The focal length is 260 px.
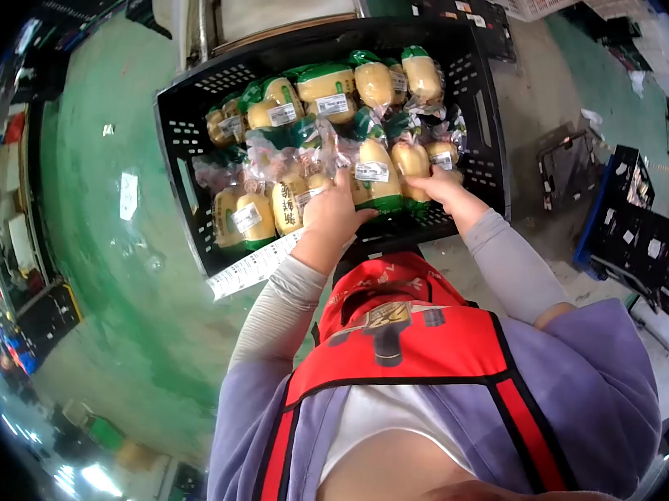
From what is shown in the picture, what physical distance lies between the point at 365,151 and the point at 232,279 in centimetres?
34.2

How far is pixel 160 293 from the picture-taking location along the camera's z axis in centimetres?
135.4

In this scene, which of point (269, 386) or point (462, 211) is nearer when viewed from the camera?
point (269, 386)

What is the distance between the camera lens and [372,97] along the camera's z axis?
434mm

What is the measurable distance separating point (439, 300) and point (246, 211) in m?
0.400

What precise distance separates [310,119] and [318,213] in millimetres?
196

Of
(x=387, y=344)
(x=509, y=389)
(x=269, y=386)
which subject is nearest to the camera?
(x=509, y=389)

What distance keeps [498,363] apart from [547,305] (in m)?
0.176

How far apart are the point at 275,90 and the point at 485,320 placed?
0.521 meters

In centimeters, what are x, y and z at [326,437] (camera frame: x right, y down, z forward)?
(-0.9, 14.9, 16.6)

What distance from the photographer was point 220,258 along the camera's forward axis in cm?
49.6

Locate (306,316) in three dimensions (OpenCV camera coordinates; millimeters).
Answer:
(-39, 93, 353)

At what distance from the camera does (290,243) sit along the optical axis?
431mm

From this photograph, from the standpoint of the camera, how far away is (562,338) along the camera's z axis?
158 mm

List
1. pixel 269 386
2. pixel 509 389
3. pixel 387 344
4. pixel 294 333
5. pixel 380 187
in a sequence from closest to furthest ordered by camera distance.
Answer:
pixel 509 389 → pixel 387 344 → pixel 269 386 → pixel 294 333 → pixel 380 187

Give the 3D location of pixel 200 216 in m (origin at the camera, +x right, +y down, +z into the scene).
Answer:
(-0.265, -0.065, 0.457)

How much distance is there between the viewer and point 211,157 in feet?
1.625

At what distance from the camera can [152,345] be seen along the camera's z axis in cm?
144.5

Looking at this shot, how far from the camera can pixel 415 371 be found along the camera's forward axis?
0.193 metres

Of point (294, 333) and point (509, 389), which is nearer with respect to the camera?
point (509, 389)

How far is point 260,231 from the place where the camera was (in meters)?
0.482

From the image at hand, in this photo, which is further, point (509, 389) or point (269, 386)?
point (269, 386)

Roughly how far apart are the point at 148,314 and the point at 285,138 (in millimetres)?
1626
